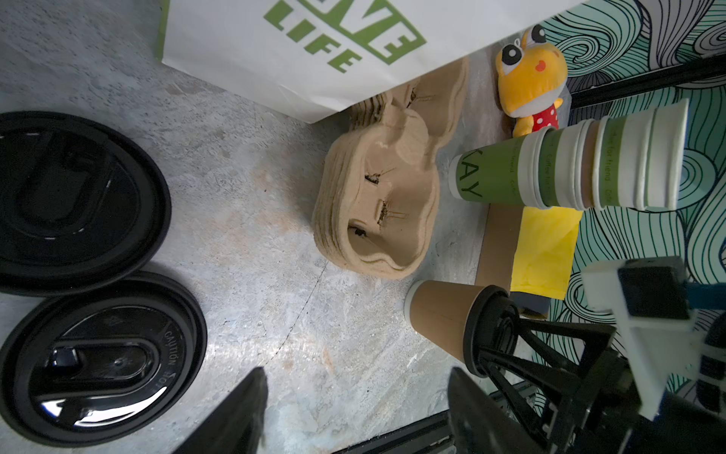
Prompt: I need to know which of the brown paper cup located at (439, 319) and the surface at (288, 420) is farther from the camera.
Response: Looks like the brown paper cup located at (439, 319).

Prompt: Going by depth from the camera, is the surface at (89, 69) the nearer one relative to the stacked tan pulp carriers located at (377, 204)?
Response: Yes

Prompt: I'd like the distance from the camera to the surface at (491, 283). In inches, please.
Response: Roughly 16.3 inches from the viewpoint.

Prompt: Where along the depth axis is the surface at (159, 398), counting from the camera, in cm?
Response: 15.1 centimeters or so.

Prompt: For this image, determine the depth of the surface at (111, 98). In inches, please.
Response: Roughly 5.9 inches from the viewpoint.

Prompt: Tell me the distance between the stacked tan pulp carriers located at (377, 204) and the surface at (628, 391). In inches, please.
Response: 8.6 inches or so.

